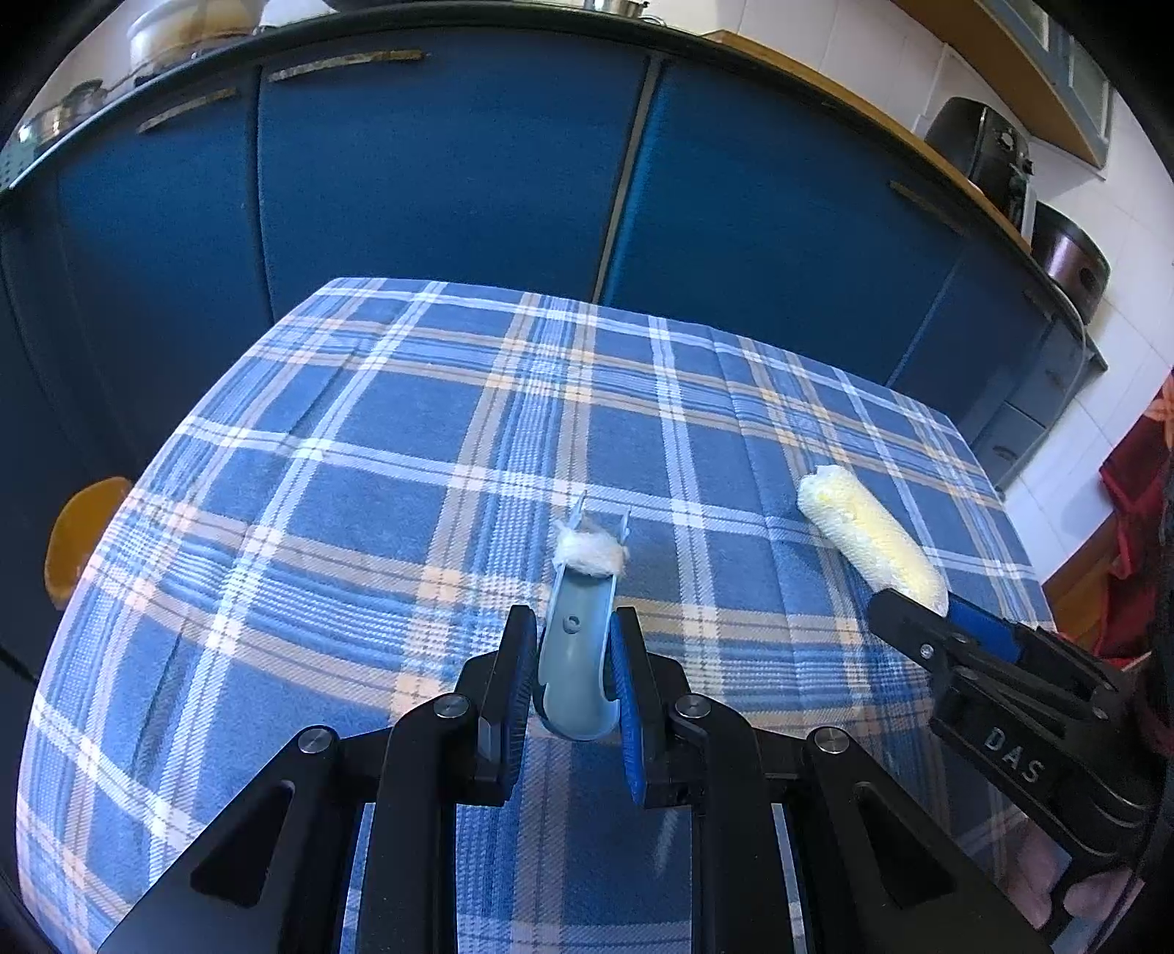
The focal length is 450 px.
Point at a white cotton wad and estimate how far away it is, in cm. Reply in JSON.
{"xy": [588, 551], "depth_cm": 13.0}
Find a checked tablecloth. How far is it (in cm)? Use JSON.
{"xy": [366, 514], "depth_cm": 14.9}
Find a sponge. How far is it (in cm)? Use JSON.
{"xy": [872, 535], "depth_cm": 15.1}
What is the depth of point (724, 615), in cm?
14.9
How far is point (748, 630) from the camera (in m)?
0.146
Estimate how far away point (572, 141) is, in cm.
32.0
